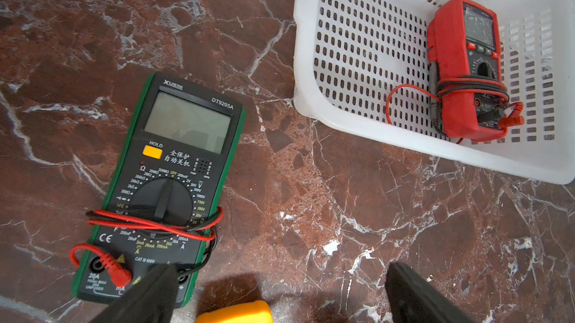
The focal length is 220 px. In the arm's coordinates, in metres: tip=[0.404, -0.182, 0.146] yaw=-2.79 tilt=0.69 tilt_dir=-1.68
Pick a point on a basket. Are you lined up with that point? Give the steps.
Basket: at (309, 91)
Going straight down, the gripper lands at: (235, 223)
Gap right in the image ≈ 0.029 m
Gap up in the image ≈ 0.091 m
Image right, in the arm's axes = (cos(yaw), sin(yaw)) = (cos(-2.79), sin(-2.79)) = (-0.939, -0.344)
Image up, in the arm's axes = (-sin(yaw), cos(yaw)) = (0.344, -0.939)
Move = gap right × image right + gap up × image up = 0.029 × (-0.939, -0.344) + 0.091 × (0.344, -0.939) = (0.004, -0.095) m
New position = tip + move = (0.404, -0.182) + (0.004, -0.095) = (0.408, -0.277) m
Length of the move = √(0.004² + (-0.095)²) = 0.095 m
Lined up (within 0.02 m)? 0.095 ≥ 0.02, so no
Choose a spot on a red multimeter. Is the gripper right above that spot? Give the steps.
Red multimeter: at (464, 71)
Going straight down, the gripper lands at: (235, 223)
Gap right in the image ≈ 0.263 m
Gap up in the image ≈ 0.162 m
Image right, in the arm's axes = (cos(yaw), sin(yaw)) = (cos(-2.79), sin(-2.79)) = (-0.939, -0.344)
Image up, in the arm's axes = (-sin(yaw), cos(yaw)) = (0.344, -0.939)
Move = gap right × image right + gap up × image up = 0.263 × (-0.939, -0.344) + 0.162 × (0.344, -0.939) = (-0.191, -0.243) m
New position = tip + move = (0.404, -0.182) + (-0.191, -0.243) = (0.213, -0.425) m
Length of the move = √((-0.191)² + (-0.243)²) = 0.309 m
Lined up (within 0.02 m)? 0.309 ≥ 0.02, so no
